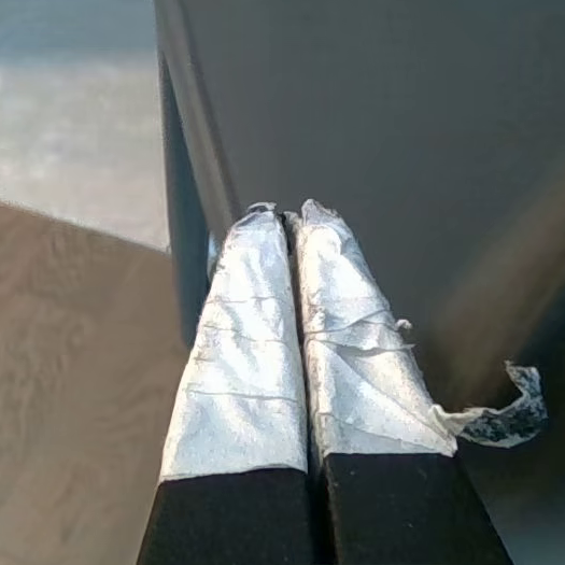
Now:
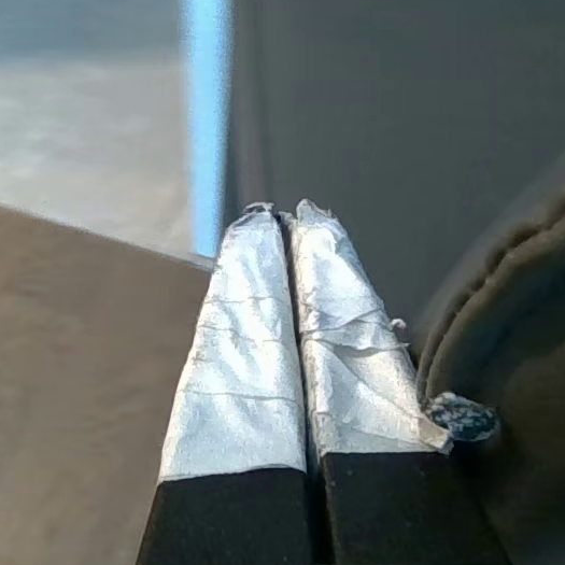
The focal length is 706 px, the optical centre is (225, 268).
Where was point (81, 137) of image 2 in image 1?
[95, 137]
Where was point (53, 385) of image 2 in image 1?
[69, 385]
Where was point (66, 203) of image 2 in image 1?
[81, 204]
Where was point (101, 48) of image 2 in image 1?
[115, 49]
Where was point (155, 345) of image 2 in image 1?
[170, 346]
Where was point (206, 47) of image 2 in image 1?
hidden
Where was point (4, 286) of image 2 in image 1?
[20, 286]
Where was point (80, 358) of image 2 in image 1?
[95, 358]
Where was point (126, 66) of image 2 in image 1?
[140, 66]
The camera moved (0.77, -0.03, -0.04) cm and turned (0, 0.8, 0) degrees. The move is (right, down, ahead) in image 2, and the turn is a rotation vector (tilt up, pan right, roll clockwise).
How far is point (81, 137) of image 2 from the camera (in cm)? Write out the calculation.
Match in image 1: (95, 137)
Lens distortion: small
Corrected for the turn = (95, 137) rotated by (0, -0.8, 0) degrees = (85, 137)
Shift in x = 85 − 81 = 4 px, too small to triangulate
Depth by eye ≈ 112.8 cm
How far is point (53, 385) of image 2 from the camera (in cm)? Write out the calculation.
Match in image 1: (69, 385)
Lens distortion: small
Corrected for the turn = (69, 385) rotated by (0, -0.8, 0) degrees = (59, 385)
Shift in x = 59 − 53 = 6 px, too small to triangulate
Depth by eye ≈ 88.7 cm
